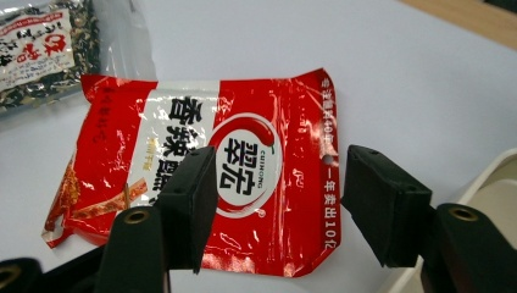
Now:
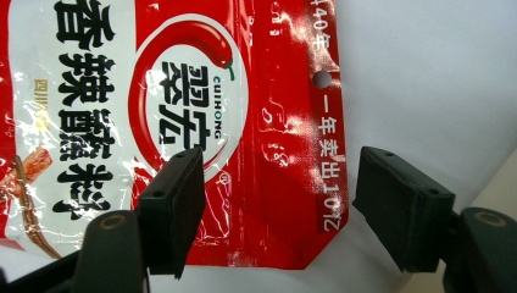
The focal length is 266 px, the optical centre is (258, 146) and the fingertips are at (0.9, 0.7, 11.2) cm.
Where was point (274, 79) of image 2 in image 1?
[299, 157]
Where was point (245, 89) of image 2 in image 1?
[280, 160]
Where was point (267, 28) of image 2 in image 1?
[297, 127]
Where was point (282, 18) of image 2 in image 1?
[306, 123]
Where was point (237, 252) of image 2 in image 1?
[262, 262]
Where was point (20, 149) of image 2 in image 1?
[129, 179]
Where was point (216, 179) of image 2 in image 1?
[256, 214]
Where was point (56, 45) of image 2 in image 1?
[167, 121]
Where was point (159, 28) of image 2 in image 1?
[229, 118]
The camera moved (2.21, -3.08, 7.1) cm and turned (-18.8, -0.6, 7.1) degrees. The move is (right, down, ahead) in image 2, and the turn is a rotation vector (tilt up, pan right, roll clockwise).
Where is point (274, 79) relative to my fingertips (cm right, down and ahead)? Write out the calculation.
Same point in image 1: (299, 157)
Lens distortion: small
Corrected for the turn = (299, 157) rotated by (18.8, 0.6, -7.1) degrees = (299, 62)
Disparity in x = 299 - 274 = 25 px
Pixels from centre = 299 - 258 = 41 px
Depth = (focal length × move right - pixels from centre × move ahead) / disparity = (266 × 2.21 - 41 × 7.1) / 25 = (587.86 - 291.1) / 25 = 296.76 / 25 = 11.9 cm
Right of the camera = (x - centre x) × depth / focal length = (274 - 258) × 11.9 / 266 = 0.7 cm
Down from the camera = (y - centre y) × depth / focal length = (79 - 146) × 11.9 / 266 = -3.0 cm
From the fingertips = (right, down, depth) - fingertips = (0.7, -3.0, 11.9) - (0.9, 0.7, 11.2) = (-0.2, -3.7, 0.7) cm
Is that point where the fingertips would close? no
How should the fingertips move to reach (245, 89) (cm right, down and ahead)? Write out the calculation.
Same point in image 1: (280, 160)
Lens distortion: small
Corrected for the turn = (280, 160) rotated by (18.8, 0.6, -7.1) degrees = (280, 68)
Disparity in x = 280 - 245 = 35 px
Pixels from centre = 280 - 258 = 22 px
Depth = (focal length × move right - pixels from centre × move ahead) / disparity = (266 × 2.21 - 22 × 7.1) / 35 = (587.86 - 156.2) / 35 = 431.66 / 35 = 12.3 cm
Right of the camera = (x - centre x) × depth / focal length = (245 - 258) × 12.3 / 266 = -0.6 cm
Down from the camera = (y - centre y) × depth / focal length = (89 - 146) × 12.3 / 266 = -2.6 cm
From the fingertips = (right, down, depth) - fingertips = (-0.6, -2.6, 12.3) - (0.9, 0.7, 11.2) = (-1.5, -3.3, 1.1) cm
Is that point where the fingertips would close? no
